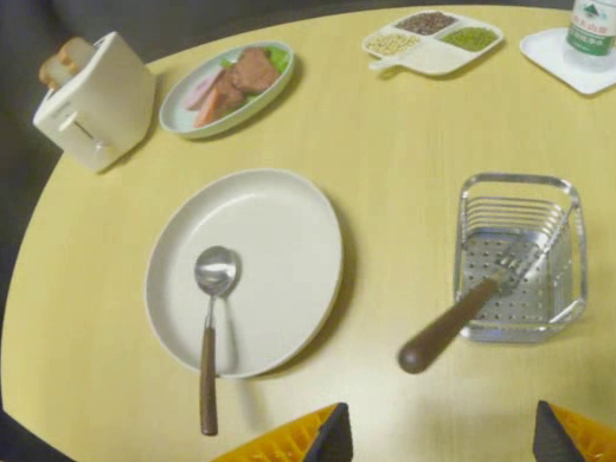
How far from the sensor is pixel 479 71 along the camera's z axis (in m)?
0.412

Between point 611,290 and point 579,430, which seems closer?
point 579,430

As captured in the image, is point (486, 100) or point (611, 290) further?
point (486, 100)

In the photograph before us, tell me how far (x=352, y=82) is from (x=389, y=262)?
290mm

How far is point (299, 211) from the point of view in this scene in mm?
363

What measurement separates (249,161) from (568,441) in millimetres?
425

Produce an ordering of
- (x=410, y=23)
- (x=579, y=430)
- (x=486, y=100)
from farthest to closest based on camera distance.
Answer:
(x=410, y=23), (x=486, y=100), (x=579, y=430)

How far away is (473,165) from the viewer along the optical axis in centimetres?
34.1

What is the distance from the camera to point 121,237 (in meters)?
0.467

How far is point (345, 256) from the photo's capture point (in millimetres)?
336

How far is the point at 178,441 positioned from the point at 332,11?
826 millimetres

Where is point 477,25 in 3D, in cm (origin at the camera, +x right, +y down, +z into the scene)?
(20.9, -35.5, 45.7)

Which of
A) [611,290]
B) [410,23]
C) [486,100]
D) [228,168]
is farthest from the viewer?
[410,23]

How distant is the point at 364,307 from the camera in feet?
1.003

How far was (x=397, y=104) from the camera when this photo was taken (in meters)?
0.417

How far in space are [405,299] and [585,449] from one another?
0.222 meters

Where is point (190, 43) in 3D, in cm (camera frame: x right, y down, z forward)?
(-33.4, -50.8, 81.2)

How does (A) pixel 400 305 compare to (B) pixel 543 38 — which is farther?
(B) pixel 543 38

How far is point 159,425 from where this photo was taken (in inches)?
12.59

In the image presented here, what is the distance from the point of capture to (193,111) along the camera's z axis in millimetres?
554

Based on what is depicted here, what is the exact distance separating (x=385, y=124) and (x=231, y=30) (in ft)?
1.981

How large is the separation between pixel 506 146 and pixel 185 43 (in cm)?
82.2

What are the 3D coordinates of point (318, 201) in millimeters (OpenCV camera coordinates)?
(8, -29, 346)
